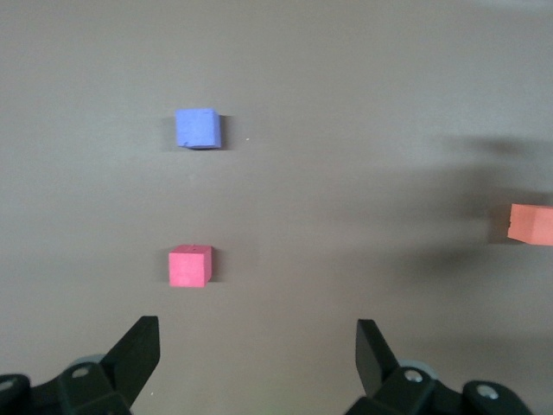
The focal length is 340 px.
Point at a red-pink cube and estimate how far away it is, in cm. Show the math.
Location: (191, 266)
Edges: (168, 266), (212, 266)
Apparent size = 212 - 168 = 44 px
Actual size ≈ 7.8 cm
Distance = focal length × actual size / apparent size = 340 × 7.8 / 44 = 60.3 cm
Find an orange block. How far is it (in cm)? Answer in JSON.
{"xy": [530, 225], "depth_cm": 56.1}
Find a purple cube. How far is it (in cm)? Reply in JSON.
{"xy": [199, 129], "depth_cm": 54.2}
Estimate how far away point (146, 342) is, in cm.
13.6
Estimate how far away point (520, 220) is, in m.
0.585
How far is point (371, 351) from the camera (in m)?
0.126
